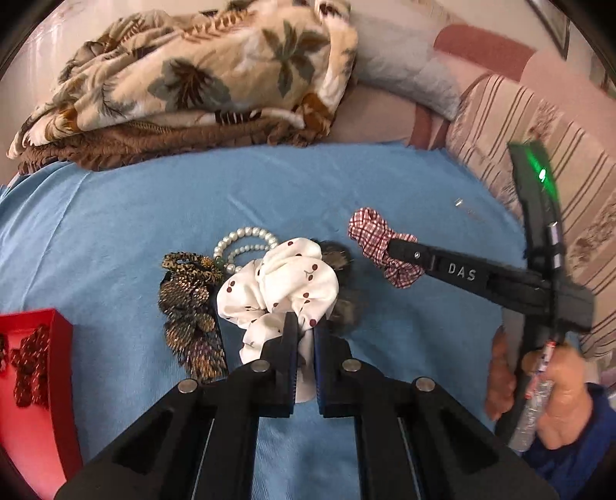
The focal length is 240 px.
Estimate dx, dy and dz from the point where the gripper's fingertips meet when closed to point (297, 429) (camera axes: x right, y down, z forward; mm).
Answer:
(-7, 96, 15)

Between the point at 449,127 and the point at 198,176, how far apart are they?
0.679 metres

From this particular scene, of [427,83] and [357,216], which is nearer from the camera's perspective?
[357,216]

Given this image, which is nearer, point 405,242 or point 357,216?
point 405,242

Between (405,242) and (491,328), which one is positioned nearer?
(405,242)

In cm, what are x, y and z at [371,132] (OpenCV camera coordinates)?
(15.9, -30.8, 50.6)

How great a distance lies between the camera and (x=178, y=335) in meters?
0.139

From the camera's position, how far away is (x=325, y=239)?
0.280 metres

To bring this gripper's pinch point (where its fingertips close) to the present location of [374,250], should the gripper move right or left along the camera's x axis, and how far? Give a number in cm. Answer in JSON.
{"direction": "right", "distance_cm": 6.3}

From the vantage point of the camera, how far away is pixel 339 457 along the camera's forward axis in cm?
13.1

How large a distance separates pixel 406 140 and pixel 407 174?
197 mm

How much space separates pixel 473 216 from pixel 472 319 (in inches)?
10.14

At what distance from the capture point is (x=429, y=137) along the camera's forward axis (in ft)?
1.873

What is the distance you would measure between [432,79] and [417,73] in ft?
0.174

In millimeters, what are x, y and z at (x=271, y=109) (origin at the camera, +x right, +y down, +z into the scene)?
(-66, -285, 386)

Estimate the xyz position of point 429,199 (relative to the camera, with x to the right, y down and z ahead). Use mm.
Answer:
(230, -108, 388)

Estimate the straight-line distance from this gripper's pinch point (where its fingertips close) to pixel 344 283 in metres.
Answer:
0.091

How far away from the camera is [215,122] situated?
35.2cm

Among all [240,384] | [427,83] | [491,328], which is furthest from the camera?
[427,83]

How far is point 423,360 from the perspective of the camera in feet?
0.645

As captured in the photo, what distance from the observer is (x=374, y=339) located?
20.8cm

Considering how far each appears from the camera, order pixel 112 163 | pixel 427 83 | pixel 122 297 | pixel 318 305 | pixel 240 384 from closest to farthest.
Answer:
pixel 240 384 → pixel 318 305 → pixel 122 297 → pixel 112 163 → pixel 427 83

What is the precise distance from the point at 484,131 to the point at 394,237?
55.4 centimetres

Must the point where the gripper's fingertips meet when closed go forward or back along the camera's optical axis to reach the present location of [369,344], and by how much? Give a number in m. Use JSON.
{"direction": "forward", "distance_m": 0.074}

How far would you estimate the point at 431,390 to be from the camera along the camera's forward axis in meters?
0.060

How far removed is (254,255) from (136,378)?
0.569ft

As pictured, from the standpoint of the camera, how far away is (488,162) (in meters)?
0.443
